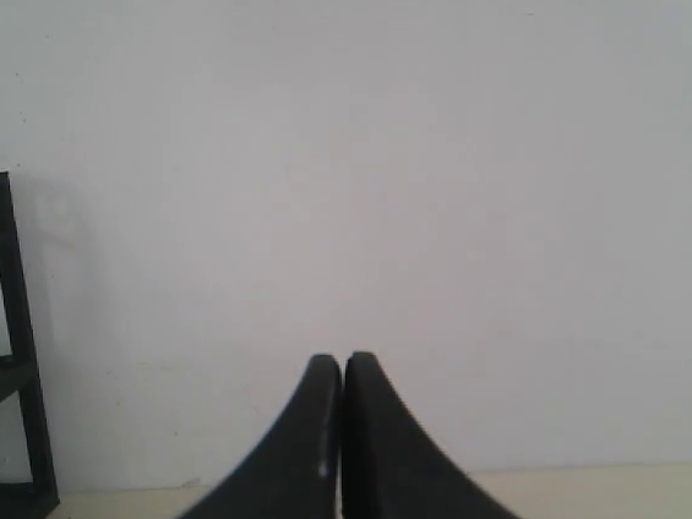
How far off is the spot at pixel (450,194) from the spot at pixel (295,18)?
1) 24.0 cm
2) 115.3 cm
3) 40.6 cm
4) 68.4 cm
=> 1
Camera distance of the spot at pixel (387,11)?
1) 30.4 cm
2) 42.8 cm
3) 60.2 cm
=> 3
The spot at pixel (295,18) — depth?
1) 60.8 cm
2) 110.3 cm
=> 1
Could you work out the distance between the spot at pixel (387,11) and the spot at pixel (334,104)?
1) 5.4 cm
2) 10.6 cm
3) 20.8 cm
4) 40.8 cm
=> 2
